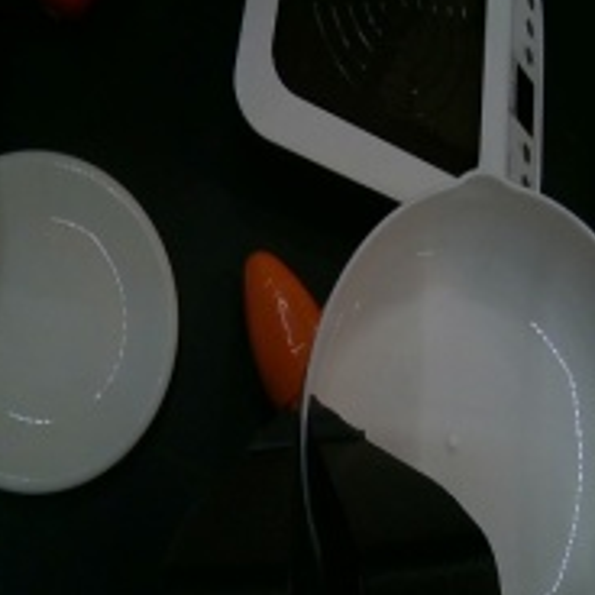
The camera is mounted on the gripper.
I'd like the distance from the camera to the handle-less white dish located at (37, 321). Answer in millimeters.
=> Roughly 175 mm.
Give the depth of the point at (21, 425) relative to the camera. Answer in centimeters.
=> Roughly 16.7 cm.
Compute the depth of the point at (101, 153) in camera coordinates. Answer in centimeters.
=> Roughly 19.6 cm.
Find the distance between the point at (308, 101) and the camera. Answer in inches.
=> Roughly 8.5 in.
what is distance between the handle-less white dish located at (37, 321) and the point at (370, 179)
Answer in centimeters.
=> Roughly 13.6 cm.
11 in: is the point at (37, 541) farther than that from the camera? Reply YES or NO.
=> NO.
